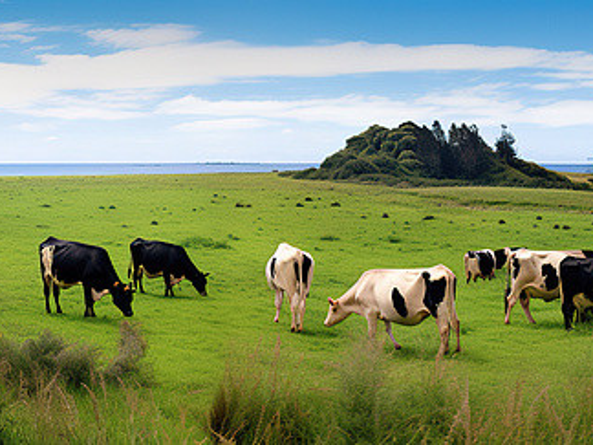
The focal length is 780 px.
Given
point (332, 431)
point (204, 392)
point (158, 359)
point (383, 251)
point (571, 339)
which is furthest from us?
point (383, 251)

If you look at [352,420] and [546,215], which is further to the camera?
[546,215]

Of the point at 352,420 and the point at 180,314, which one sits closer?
the point at 352,420

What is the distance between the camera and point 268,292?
21.8m

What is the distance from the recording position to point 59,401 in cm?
563

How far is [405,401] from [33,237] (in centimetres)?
3091

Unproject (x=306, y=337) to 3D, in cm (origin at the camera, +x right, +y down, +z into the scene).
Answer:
(17, 210, 1436)

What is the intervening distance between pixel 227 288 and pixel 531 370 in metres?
11.9

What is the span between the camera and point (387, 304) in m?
12.8

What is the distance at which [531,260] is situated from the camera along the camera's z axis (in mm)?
17176

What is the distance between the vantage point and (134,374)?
9.09 m

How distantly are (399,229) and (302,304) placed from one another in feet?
94.3

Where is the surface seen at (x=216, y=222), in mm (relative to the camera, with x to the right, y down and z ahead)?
(-4626, -1, 44966)

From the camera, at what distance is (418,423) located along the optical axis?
6.23 metres

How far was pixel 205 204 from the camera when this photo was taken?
60.9 metres

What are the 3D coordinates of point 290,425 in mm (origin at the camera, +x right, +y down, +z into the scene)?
(-59, 1620, 6271)

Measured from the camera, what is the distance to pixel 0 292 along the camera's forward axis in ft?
56.8

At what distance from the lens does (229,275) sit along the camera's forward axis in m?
24.7

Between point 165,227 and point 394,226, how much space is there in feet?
44.5

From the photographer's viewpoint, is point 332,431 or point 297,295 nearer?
point 332,431

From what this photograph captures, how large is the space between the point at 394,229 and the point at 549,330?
2762 cm

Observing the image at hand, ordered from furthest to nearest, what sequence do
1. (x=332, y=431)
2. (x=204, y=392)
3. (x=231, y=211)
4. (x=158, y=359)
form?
1. (x=231, y=211)
2. (x=158, y=359)
3. (x=204, y=392)
4. (x=332, y=431)

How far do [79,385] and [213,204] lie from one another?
52361mm
